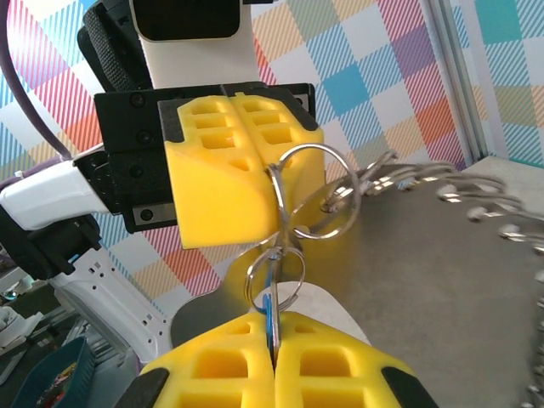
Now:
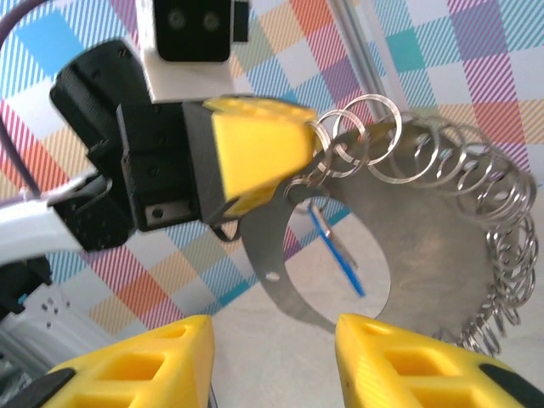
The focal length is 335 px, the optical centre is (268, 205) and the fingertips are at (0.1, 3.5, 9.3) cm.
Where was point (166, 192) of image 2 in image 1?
[153, 195]
